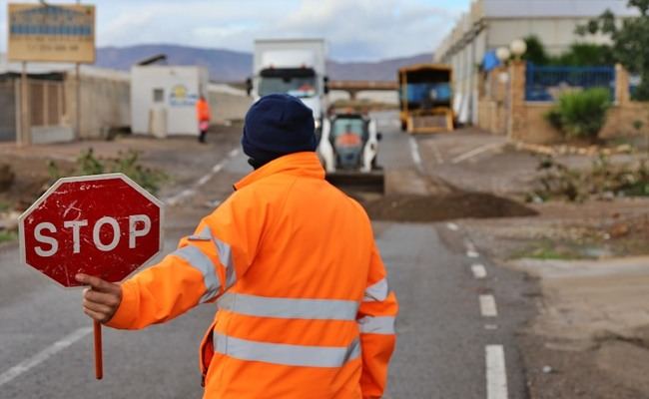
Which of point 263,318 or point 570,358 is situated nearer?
point 263,318

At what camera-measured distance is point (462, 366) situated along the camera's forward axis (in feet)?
25.0

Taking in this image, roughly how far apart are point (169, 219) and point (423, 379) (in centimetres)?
1230

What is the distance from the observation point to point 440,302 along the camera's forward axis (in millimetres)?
10266

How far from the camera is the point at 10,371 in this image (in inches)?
289

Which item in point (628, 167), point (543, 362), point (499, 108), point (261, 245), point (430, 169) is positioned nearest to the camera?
point (261, 245)

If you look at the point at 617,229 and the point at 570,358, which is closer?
the point at 570,358

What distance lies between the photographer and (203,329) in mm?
8977

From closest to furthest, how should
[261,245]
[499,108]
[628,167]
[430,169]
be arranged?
[261,245]
[628,167]
[430,169]
[499,108]

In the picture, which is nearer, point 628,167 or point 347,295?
point 347,295

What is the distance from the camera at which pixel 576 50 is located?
45156 millimetres

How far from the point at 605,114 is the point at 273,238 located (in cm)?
3057

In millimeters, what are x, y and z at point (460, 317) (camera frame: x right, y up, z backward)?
(1213, -1053, -9523)

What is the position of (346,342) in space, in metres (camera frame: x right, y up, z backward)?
(0.07, -0.47, -3.48)

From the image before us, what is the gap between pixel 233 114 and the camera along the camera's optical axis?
6675 centimetres

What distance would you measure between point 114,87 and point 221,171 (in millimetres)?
14785

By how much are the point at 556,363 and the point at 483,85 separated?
43972mm

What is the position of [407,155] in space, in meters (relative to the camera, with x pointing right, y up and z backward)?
(2.75, 1.47, -35.34)

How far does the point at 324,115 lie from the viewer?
39188 mm

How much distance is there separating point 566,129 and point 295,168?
30833 millimetres

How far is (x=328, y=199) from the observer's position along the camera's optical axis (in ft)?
11.5

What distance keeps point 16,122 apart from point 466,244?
22146 mm

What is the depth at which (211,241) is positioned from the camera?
3193 millimetres
